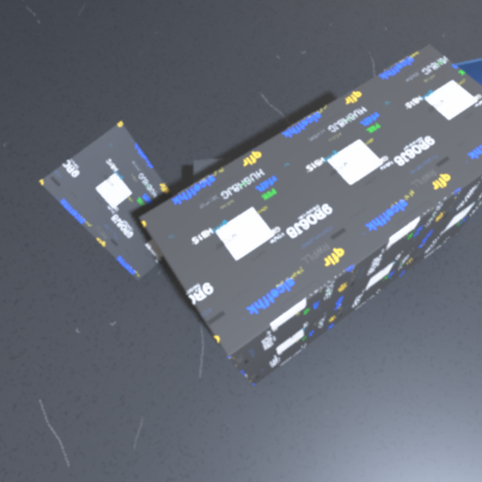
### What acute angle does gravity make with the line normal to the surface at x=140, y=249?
70°

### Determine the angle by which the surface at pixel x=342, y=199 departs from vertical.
90°

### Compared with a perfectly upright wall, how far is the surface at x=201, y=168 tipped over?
90°

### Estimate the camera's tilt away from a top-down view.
25°

